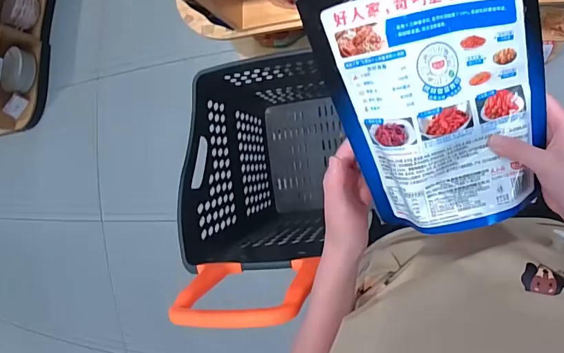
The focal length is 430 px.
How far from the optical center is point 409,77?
30.3cm

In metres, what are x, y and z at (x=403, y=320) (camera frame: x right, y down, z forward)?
(0.089, 0.113, 0.308)

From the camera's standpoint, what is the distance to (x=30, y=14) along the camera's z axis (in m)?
1.947

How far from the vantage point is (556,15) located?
0.813 m

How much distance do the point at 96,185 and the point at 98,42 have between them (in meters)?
0.673

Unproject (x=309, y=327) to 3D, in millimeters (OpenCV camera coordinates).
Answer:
(20, 147, 400)

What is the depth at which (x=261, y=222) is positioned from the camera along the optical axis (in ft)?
4.181

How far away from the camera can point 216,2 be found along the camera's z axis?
2.331 ft

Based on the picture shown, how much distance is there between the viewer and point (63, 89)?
1.980 metres

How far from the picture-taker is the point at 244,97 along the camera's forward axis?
51.29 inches

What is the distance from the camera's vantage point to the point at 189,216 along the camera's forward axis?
37.26 inches

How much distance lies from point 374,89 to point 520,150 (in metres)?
0.130

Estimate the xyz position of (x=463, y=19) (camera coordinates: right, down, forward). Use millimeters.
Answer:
(132, -119, 283)

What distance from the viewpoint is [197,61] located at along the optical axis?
180.3cm
